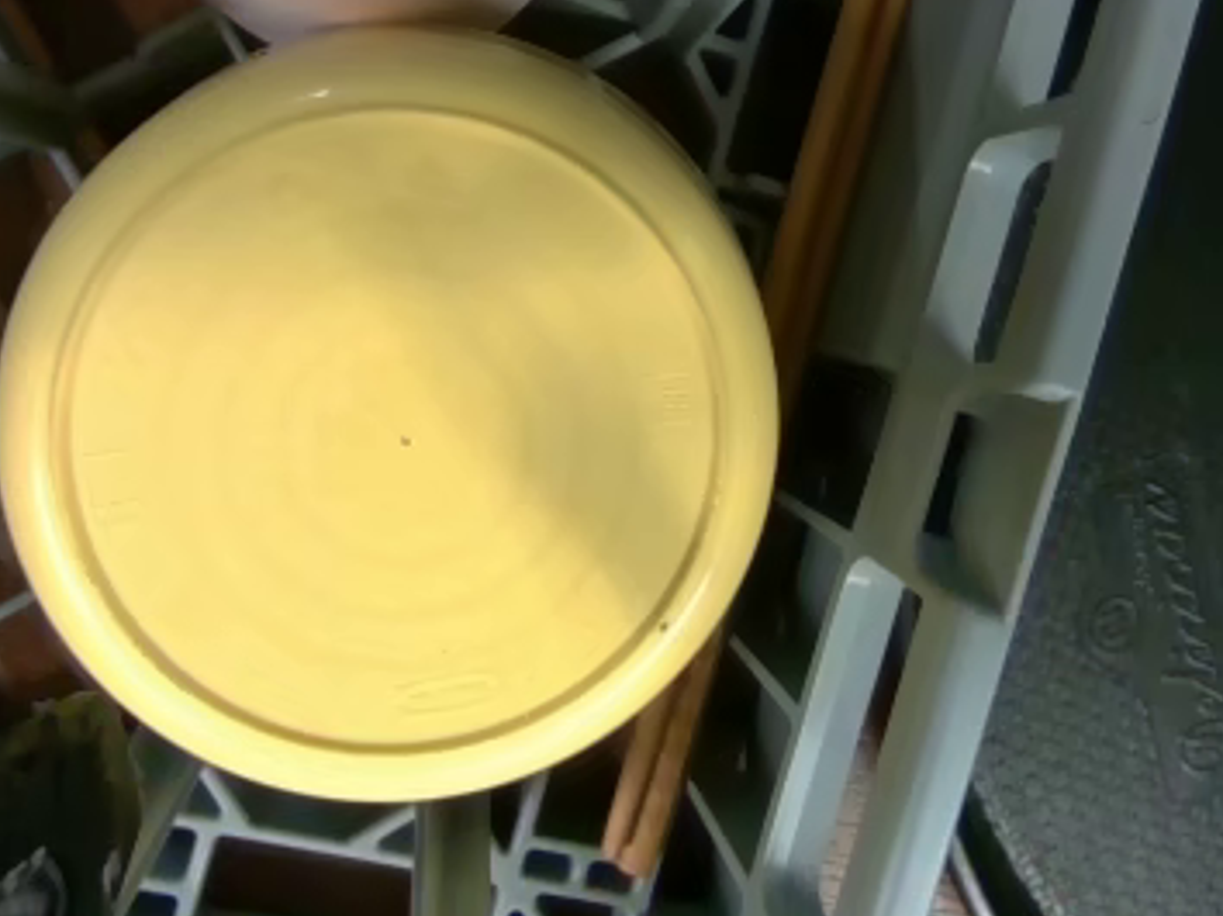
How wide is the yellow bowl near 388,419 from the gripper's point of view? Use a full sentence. The estimated width of the yellow bowl near 388,419 is 3.7 in.
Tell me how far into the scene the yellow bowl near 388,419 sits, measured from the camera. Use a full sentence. The camera sees the yellow bowl near 388,419 at a depth of 5.4 in.
